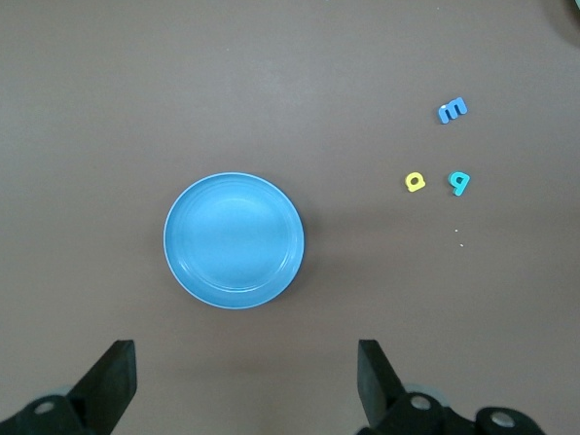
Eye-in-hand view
> How far must the jaws travel forward to reach the level of the blue plate seen at (233, 237) in centimeters?
38.2 cm
> Sighting down the gripper, is the blue plate seen at (233, 237) within 2.8 cm of that line? (yes/no)
no
